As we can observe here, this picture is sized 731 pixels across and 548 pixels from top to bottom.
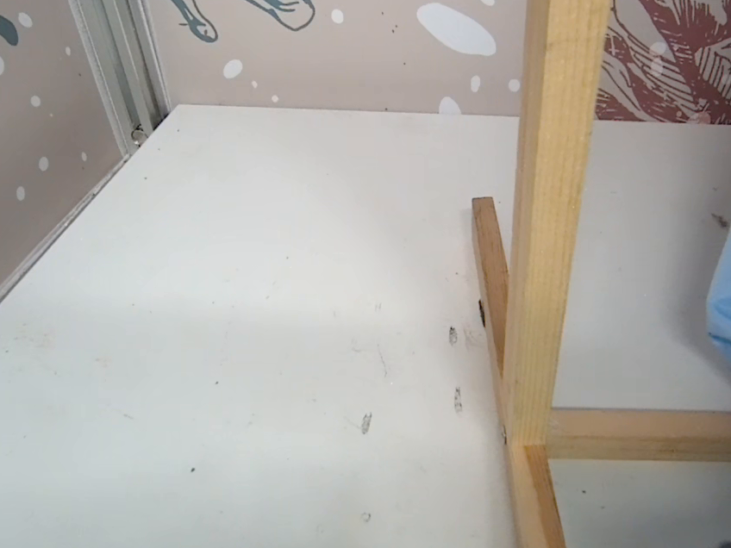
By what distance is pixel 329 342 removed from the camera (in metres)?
0.277

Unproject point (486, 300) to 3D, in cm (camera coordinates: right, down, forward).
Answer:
(5.8, 1.1, 27.4)

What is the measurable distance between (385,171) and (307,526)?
0.753 feet

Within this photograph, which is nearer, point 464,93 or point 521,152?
point 521,152

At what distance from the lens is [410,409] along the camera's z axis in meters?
0.247

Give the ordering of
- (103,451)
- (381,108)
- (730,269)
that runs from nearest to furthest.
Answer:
(730,269), (103,451), (381,108)

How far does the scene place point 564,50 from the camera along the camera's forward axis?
11.8cm

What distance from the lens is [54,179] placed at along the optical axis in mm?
442

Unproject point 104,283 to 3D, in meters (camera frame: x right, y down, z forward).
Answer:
(-0.138, 0.004, 0.318)

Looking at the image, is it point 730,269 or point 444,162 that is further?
point 444,162

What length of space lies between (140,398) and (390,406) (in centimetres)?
10.9

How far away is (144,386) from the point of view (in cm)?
26.5

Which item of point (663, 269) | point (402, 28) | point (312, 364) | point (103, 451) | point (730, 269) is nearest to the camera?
point (730, 269)

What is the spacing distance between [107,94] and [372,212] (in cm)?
27.1

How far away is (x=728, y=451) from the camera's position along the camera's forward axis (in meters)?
0.213

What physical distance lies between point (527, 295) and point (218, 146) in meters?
0.313

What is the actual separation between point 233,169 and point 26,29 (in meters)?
0.166

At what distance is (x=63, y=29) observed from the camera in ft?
1.423

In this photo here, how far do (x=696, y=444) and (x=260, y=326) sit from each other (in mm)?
193

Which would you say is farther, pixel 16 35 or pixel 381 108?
pixel 381 108

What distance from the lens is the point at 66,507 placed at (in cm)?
22.6

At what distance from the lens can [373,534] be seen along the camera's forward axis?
209mm

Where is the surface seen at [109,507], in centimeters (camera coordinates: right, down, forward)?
(-9.4, 8.0, 22.5)
